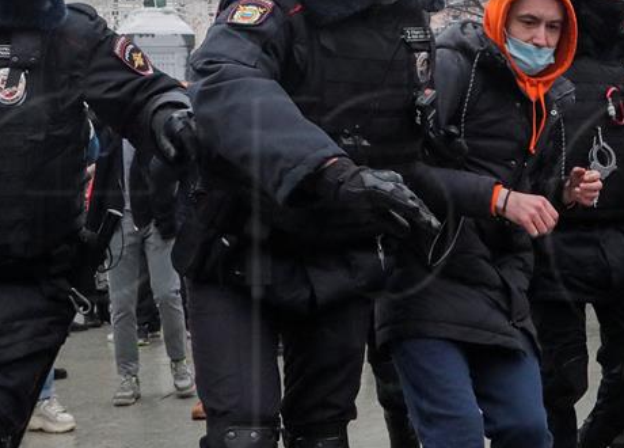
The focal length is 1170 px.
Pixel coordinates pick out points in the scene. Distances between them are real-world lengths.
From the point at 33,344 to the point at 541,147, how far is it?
5.43ft

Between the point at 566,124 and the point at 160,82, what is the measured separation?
4.92 feet

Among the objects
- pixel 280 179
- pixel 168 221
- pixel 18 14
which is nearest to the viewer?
pixel 280 179

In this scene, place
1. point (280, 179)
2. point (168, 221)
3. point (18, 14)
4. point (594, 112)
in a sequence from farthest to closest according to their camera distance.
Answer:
point (168, 221) > point (594, 112) > point (18, 14) > point (280, 179)

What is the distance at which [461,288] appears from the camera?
3341 millimetres

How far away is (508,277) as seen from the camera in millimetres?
3460

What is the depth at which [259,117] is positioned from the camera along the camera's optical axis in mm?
2781

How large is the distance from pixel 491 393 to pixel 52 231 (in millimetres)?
1326

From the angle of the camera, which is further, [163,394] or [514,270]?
[163,394]

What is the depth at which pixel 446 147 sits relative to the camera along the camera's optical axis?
11.2ft

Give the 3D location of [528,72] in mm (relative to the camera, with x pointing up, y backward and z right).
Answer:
(477, -3641, 682)

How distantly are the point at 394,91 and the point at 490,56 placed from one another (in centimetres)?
54

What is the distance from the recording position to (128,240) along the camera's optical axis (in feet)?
23.0

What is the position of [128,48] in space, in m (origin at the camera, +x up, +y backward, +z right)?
(0.52, -3.45, -0.54)

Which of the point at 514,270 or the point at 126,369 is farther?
the point at 126,369

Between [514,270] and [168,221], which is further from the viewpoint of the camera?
[168,221]

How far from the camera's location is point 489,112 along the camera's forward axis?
360 centimetres

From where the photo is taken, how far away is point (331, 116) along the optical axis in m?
3.13

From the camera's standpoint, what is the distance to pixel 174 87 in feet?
11.1

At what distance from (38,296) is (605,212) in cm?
201

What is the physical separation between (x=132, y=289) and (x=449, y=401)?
13.0ft

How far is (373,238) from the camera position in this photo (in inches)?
125

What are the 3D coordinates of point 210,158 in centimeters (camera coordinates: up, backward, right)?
(17, -301, -26)
